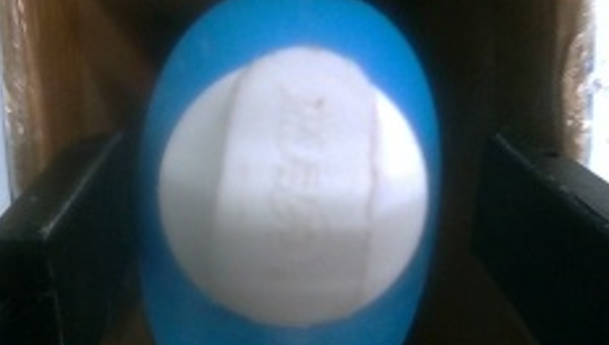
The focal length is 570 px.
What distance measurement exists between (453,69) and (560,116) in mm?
58

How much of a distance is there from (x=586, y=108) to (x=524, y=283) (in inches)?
1.20

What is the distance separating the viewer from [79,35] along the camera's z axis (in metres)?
0.119

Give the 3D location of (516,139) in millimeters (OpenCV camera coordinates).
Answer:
(33, -5, 92)

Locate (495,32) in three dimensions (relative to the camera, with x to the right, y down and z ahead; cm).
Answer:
(4.0, -2.9, 12.2)

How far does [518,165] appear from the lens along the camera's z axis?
0.282ft

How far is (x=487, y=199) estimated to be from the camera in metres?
0.095

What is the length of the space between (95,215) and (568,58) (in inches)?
3.16

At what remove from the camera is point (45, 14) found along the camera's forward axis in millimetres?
103

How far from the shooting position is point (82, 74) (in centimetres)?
12.0

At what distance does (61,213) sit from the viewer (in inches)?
2.69

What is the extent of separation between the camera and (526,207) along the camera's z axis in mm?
85

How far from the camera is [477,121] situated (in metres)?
0.124

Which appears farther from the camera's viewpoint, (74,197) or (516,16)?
(516,16)

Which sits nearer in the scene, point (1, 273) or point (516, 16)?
point (1, 273)

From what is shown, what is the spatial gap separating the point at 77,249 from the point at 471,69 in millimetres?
99

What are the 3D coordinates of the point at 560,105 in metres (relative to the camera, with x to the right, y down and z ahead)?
(0.041, -0.011, 0.094)

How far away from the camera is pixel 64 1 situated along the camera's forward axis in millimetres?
112

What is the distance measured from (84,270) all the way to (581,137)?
0.243 ft

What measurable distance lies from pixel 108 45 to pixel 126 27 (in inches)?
0.61
